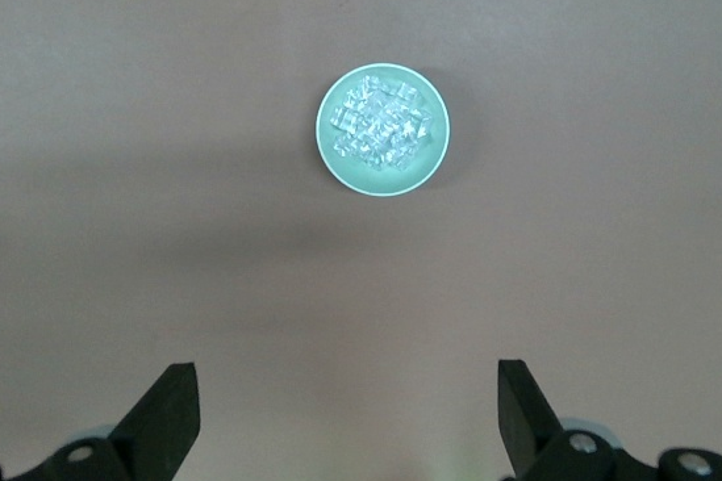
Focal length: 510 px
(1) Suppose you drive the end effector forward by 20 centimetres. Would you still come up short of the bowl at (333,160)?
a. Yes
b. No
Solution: a. Yes
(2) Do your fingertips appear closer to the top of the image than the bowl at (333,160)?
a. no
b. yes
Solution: a. no
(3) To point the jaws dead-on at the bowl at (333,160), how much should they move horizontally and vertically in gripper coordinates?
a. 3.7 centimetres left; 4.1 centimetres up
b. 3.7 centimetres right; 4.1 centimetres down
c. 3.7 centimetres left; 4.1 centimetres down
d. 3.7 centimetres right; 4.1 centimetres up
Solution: a. 3.7 centimetres left; 4.1 centimetres up
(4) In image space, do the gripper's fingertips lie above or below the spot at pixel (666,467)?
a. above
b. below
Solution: a. above
